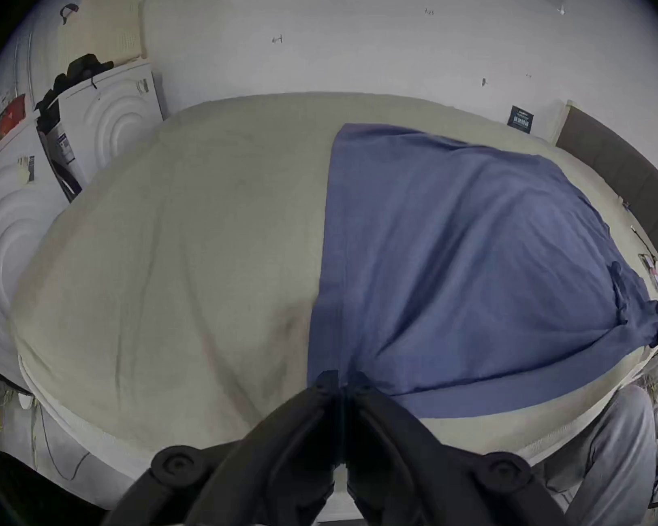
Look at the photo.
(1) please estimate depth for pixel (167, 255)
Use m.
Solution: 0.197 meters
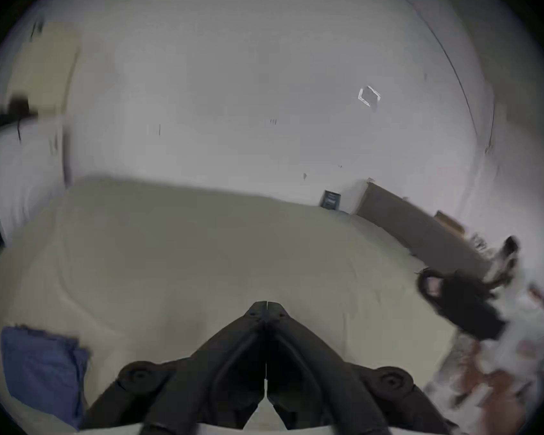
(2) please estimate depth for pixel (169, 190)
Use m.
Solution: 0.907 meters
